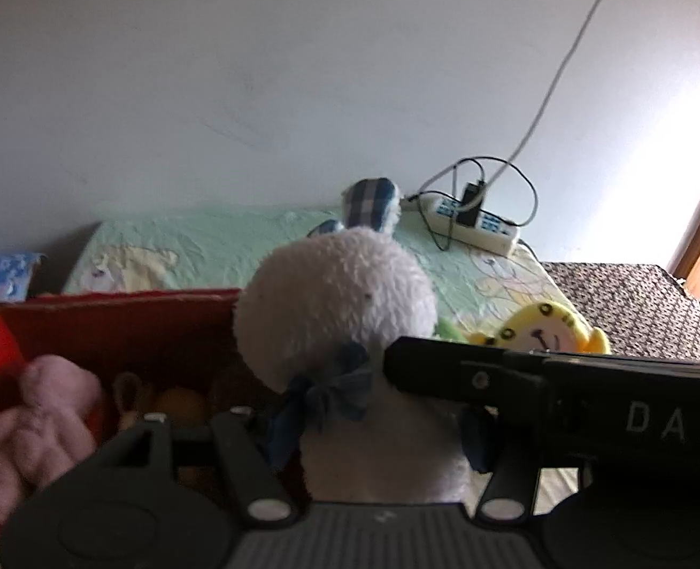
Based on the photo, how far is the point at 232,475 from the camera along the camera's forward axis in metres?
0.071

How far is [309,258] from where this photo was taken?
0.415 ft

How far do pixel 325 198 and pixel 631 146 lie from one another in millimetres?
733

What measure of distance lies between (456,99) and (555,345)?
0.461 metres

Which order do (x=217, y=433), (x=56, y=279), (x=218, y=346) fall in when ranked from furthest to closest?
(x=56, y=279) → (x=218, y=346) → (x=217, y=433)

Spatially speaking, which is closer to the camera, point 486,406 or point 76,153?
point 486,406

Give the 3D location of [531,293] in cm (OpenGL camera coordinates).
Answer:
(27.9, -1.3, -57.4)

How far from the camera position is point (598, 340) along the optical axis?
0.363 metres

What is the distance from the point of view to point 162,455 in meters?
0.077

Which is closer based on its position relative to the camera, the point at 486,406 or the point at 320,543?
the point at 320,543

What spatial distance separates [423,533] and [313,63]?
2.048 ft

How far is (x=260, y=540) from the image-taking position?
53mm

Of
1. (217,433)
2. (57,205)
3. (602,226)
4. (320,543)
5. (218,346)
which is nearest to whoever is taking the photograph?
(320,543)

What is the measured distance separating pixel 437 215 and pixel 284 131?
11.54 inches

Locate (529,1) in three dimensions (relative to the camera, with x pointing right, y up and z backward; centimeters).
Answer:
(29.6, 50.1, -51.9)

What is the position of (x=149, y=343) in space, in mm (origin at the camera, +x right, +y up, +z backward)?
(-170, -48, -307)

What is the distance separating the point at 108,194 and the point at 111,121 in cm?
12.9

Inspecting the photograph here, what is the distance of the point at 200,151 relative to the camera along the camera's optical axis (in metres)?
0.591

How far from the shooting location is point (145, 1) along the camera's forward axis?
0.418 m

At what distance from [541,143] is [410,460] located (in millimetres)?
776

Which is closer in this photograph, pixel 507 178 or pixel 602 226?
pixel 507 178

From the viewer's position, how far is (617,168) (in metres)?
0.781

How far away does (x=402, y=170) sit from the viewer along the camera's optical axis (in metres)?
0.695
